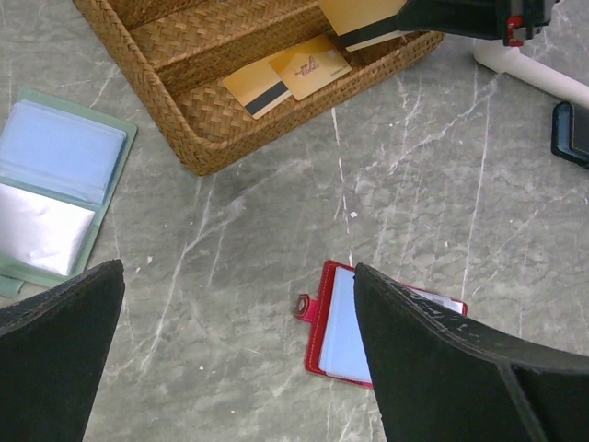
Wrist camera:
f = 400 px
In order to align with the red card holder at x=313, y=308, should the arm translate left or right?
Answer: right
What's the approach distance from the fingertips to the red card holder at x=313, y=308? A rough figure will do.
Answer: approximately 9cm
